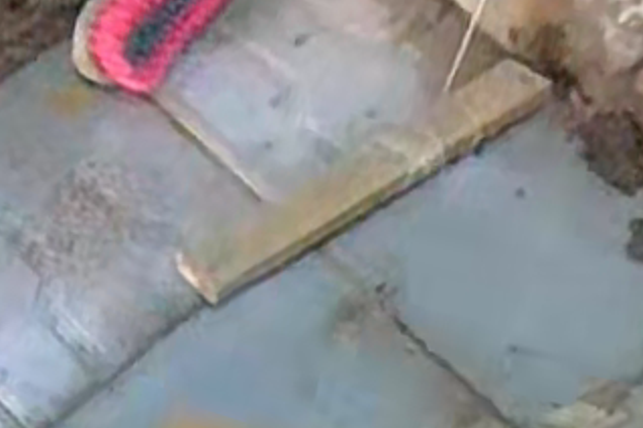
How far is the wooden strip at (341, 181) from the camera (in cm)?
70.5
